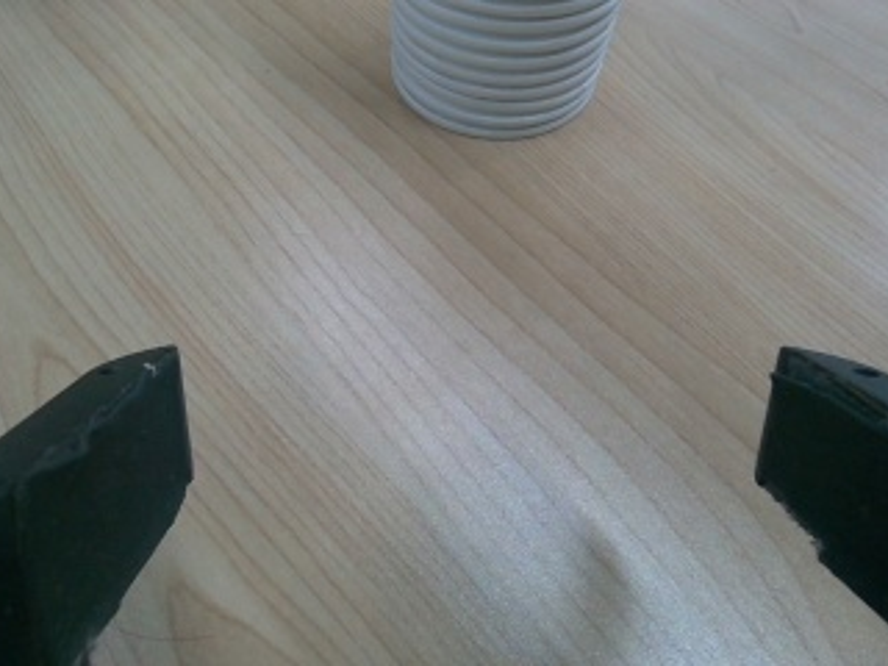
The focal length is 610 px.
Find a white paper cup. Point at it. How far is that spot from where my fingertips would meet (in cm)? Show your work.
Where the fingertips would meet: at (465, 367), depth ≈ 11.2 cm
White paper cup: at (495, 59), depth ≈ 17.2 cm
Forward = object depth - fingertip depth = 17.2 - 11.2 = 6.0 cm
Right of the fingertips ≈ 1.3 cm
Down from the fingertips ≈ -8.5 cm
Straight-line distance = sqrt(forward^2 + right^2 + down^2) = sqrt(6.0^2 + 1.3^2 + (-8.5)^2) = 10.5 cm
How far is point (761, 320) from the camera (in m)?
0.162
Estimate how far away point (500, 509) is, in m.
0.135
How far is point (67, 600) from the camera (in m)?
0.062
